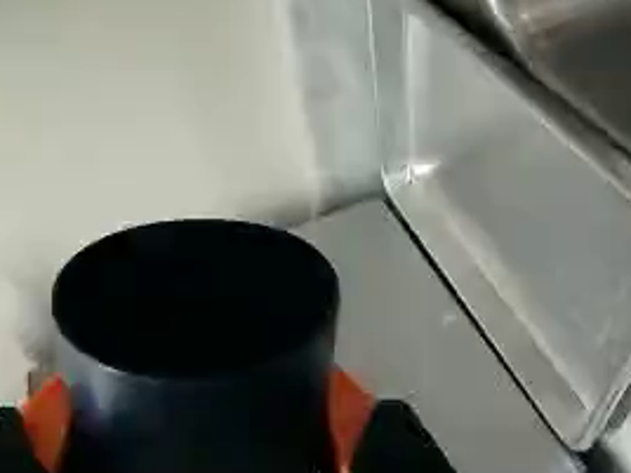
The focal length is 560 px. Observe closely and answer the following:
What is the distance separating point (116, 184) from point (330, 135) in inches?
8.99

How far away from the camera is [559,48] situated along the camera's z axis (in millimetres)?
381

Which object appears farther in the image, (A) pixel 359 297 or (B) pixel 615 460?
(A) pixel 359 297

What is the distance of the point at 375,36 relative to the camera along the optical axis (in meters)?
0.514

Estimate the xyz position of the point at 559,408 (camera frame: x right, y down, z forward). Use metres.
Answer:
(0.174, 0.128, 0.451)

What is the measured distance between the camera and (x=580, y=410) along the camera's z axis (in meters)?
0.445

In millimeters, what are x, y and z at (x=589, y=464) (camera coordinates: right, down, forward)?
(207, 178, 474)

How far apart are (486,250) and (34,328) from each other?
0.527 meters

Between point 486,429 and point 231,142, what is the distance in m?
0.356

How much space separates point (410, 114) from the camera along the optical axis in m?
0.562

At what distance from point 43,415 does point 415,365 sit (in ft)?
1.253

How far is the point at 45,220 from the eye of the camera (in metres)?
0.569

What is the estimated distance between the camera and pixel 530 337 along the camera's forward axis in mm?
498

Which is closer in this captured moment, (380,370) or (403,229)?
(380,370)

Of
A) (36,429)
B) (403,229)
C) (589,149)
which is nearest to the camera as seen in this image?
(36,429)

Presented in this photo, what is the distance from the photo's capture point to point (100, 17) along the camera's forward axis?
0.465 metres

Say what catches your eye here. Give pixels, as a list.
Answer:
- metal tray (516, 224)

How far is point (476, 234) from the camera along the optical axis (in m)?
0.554
